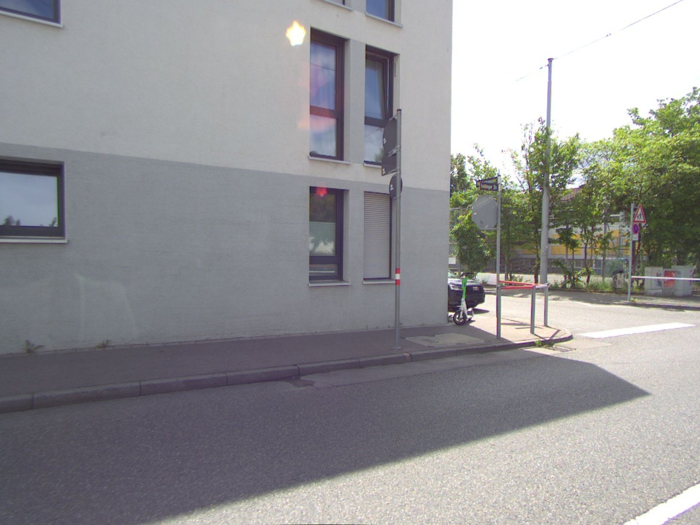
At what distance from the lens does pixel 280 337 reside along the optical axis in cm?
732

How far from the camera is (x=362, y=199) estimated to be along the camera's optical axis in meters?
9.01

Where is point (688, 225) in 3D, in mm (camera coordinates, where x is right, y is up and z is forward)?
(16482, 1757, 21934)

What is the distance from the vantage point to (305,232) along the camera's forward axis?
8376 mm

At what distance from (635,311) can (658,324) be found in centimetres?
343

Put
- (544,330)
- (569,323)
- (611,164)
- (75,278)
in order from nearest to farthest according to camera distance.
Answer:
(75,278) < (544,330) < (569,323) < (611,164)

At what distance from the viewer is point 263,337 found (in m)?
7.29

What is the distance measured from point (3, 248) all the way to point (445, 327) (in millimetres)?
7721

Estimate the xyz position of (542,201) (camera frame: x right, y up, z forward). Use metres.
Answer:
(9.49, 2.90, 21.85)

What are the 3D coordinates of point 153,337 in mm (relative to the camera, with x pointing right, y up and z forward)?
(-3079, -1121, 6595)

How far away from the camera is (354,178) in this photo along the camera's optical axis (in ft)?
28.2

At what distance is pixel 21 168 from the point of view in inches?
237

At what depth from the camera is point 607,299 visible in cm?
1782

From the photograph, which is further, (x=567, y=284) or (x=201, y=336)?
(x=567, y=284)

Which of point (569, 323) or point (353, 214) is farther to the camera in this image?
point (569, 323)

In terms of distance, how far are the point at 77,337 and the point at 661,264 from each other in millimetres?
28561

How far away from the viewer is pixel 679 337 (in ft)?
31.7

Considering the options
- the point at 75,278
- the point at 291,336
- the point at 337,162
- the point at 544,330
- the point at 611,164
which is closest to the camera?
the point at 75,278

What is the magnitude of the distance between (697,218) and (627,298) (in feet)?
31.3

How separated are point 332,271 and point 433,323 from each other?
2.56 m

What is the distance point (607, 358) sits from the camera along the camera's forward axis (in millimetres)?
7432

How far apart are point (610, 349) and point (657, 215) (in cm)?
1952

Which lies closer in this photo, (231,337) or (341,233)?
(231,337)
